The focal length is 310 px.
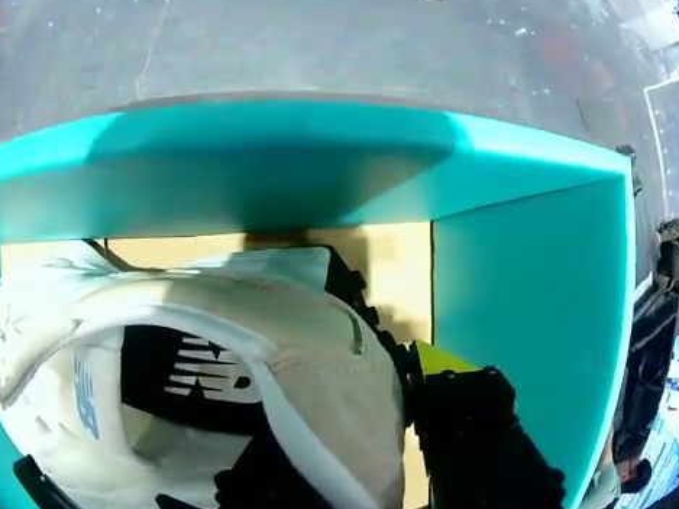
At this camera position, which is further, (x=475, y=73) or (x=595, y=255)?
(x=475, y=73)

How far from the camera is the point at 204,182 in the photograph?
66 millimetres

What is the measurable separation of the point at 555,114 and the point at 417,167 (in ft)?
0.94

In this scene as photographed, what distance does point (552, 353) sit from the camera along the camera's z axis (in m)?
0.09

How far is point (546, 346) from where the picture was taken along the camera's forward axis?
0.314 feet

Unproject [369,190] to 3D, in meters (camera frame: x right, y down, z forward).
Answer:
(0.008, -0.018, 0.085)

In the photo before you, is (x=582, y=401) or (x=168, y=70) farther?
(x=168, y=70)

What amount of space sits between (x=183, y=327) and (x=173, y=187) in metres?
0.04

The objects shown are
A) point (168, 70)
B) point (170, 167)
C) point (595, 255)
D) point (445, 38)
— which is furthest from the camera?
point (445, 38)

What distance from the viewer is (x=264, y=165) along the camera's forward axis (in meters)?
0.06

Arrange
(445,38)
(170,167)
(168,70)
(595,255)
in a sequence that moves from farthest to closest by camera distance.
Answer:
(445,38) → (168,70) → (595,255) → (170,167)

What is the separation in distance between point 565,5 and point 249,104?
1.642 ft

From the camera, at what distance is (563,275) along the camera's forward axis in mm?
87

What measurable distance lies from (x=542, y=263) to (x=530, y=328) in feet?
0.09

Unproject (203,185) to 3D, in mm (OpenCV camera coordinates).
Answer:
(-34, -16, 69)

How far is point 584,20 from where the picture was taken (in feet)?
0.80

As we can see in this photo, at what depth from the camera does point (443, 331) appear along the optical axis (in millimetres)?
182

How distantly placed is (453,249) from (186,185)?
0.464 ft

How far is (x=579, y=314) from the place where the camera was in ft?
0.26

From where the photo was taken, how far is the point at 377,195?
0.311 ft

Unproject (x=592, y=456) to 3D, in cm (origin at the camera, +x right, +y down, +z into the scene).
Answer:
(8.7, 7.9, 6.5)

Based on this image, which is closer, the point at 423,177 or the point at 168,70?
the point at 423,177

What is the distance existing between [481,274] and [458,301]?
0.03 metres
